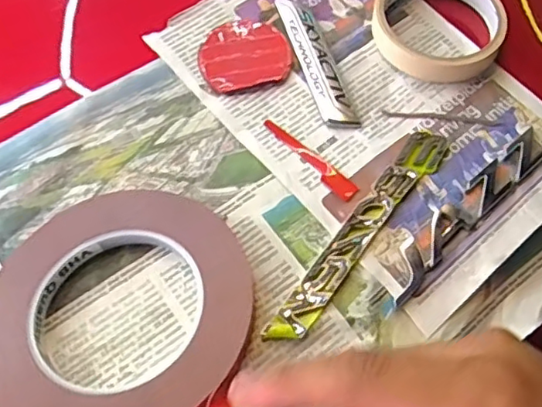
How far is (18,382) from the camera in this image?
0.301 meters

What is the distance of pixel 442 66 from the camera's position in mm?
364

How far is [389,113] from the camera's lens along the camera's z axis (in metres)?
0.368

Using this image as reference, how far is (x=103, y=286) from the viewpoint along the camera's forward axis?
0.333 metres

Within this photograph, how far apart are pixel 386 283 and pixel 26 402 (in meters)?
0.174

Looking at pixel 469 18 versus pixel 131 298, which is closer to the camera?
pixel 131 298

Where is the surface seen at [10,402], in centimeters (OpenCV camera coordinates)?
(-11.3, 8.7, 29.8)

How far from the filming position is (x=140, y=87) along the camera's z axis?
1.270 ft

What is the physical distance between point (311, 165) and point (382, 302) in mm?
90

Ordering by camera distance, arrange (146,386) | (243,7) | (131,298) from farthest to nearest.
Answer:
(243,7) > (131,298) > (146,386)

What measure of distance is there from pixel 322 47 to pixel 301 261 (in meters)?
0.147

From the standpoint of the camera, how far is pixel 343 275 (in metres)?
0.318

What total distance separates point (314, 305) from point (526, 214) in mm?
131

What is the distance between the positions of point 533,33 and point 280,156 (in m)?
1.358

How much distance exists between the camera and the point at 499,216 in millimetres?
327

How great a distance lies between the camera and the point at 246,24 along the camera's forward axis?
0.401 metres

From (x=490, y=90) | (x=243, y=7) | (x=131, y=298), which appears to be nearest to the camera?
(x=131, y=298)

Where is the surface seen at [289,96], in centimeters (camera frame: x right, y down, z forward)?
(1.2, -6.8, 37.8)

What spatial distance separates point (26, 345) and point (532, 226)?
0.264 metres

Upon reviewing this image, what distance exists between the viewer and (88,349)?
318 mm

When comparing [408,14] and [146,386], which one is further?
[408,14]

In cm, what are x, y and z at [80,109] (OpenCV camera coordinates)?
(-11.2, -5.7, 38.2)

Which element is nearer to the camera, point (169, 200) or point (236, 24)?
point (169, 200)
